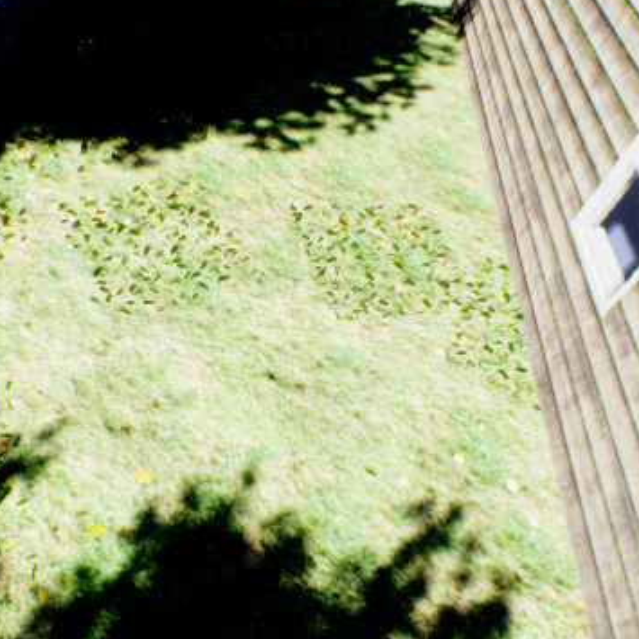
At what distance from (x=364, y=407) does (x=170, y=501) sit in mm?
1687

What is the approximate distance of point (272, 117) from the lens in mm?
6965

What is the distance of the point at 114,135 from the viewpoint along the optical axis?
19.6ft

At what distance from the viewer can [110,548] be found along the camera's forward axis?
139 inches

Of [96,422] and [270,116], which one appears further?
[270,116]

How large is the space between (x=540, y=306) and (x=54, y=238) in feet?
14.5

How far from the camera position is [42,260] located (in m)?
4.80

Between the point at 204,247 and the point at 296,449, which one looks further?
the point at 204,247

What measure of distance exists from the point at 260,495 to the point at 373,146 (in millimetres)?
4647

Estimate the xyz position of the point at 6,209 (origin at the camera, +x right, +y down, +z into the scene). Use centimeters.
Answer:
(-287, -100, 506)

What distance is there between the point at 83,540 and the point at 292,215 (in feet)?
11.9

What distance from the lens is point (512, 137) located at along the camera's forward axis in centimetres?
672

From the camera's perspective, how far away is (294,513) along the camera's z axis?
397 cm

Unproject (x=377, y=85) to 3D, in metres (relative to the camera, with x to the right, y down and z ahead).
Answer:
(0.76, -3.21, 8.03)

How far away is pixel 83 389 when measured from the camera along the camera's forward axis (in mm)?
4150

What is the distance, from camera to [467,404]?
4.93 metres

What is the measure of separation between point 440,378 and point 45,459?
10.4 ft

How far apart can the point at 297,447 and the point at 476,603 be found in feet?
5.16

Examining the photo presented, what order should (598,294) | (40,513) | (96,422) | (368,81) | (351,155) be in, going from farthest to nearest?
(368,81), (351,155), (598,294), (96,422), (40,513)

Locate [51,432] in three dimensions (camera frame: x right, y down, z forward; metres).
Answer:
(-1.88, 0.79, 3.89)

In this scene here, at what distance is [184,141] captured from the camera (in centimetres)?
626

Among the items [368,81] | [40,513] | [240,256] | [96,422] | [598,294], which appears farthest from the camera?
[368,81]
